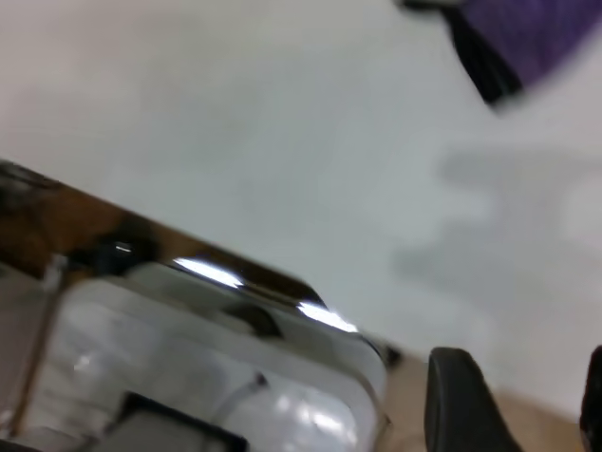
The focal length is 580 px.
Please compute the straight-line distance between the spot at x=156, y=83 and the rag at pixel x=535, y=36. -> About 31.7 centimeters
the depth at the rag at pixel x=535, y=36? -> About 44.6 centimeters
Work out how far the spot at x=442, y=227 is from the camera's viewpoint. -> About 48.1 centimeters
